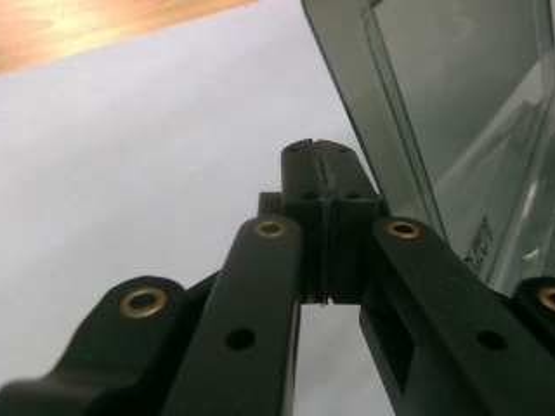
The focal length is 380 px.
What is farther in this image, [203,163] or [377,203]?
[203,163]

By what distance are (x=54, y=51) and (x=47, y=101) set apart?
67 millimetres

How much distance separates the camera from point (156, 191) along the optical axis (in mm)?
176

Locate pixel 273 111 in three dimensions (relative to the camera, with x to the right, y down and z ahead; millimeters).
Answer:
(-2, -54, 212)

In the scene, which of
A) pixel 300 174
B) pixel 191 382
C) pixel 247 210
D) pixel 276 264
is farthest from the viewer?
pixel 247 210

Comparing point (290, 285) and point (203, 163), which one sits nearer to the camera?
point (290, 285)

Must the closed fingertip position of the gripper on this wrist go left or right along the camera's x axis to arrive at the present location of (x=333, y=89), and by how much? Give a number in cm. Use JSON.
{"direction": "right", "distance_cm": 2.6}

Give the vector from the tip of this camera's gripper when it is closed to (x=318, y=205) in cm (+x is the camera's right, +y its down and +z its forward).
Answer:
(0.0, 0.4, -1.9)

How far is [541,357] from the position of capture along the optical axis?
0.160ft

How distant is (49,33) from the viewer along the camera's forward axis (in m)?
0.24

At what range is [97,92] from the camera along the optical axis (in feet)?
0.66

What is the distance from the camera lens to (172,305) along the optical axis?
0.07 metres

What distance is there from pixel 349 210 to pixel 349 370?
0.09 meters

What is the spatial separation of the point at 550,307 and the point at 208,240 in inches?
5.17

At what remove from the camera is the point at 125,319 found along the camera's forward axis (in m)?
0.06

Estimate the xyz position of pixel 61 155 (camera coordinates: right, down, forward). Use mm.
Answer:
(-100, -24, 178)

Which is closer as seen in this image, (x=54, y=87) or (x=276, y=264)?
(x=276, y=264)

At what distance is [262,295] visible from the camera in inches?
2.45

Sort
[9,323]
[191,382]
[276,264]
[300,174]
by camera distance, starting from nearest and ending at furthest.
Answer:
1. [191,382]
2. [276,264]
3. [300,174]
4. [9,323]

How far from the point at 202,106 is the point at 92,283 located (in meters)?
0.11

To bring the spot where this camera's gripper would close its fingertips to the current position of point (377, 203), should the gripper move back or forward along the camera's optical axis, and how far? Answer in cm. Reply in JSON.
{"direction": "back", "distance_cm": 2.0}

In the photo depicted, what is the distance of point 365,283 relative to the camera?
89 mm

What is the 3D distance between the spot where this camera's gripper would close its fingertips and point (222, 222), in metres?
0.07

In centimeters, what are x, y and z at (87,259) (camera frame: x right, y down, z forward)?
(-7.7, 2.1, 15.5)

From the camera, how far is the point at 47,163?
174 millimetres

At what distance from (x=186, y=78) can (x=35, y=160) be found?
0.287 feet

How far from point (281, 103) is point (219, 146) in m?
0.05
